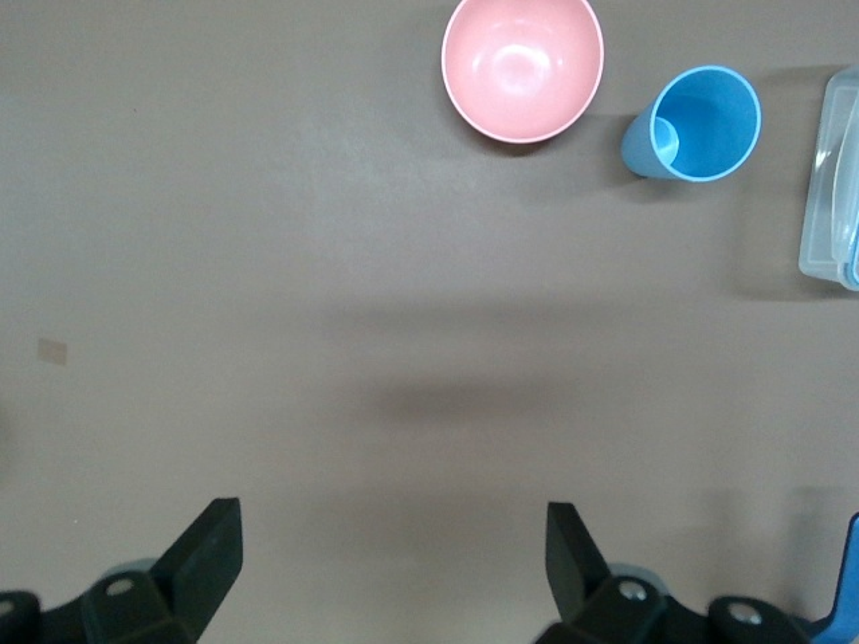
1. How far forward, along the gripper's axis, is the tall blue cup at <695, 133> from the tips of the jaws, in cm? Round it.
32 cm.
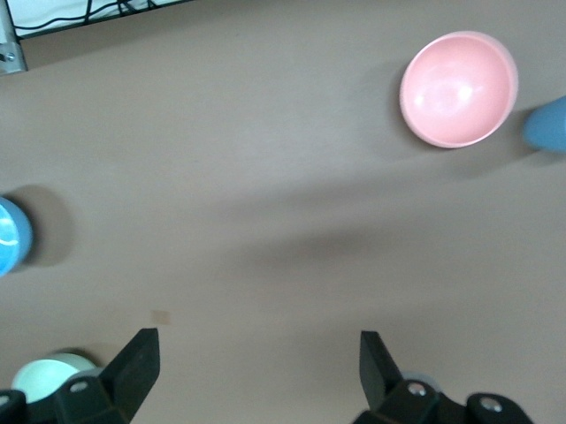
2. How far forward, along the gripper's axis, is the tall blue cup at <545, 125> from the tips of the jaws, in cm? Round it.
26 cm.
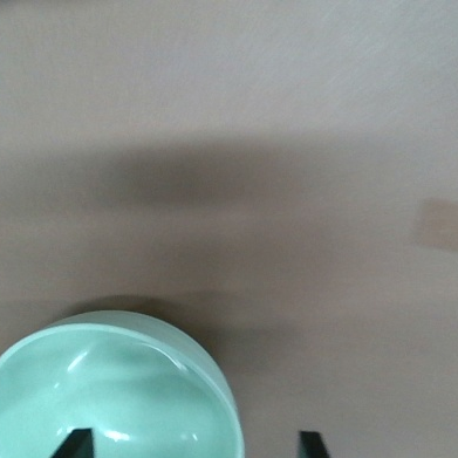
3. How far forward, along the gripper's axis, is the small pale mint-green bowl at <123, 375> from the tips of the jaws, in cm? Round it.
9 cm.
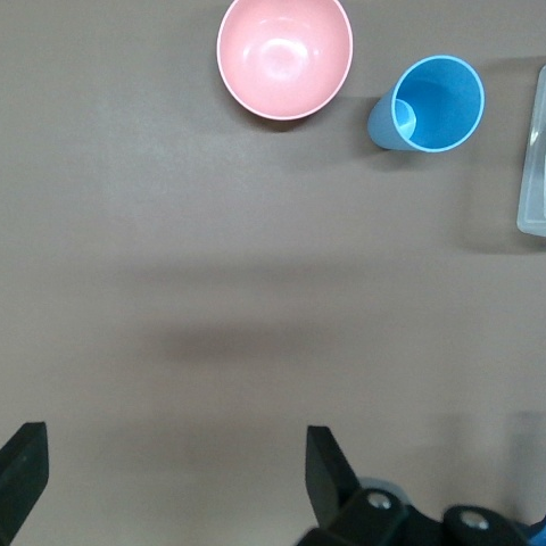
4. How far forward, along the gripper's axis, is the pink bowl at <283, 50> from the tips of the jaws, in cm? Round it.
34 cm.
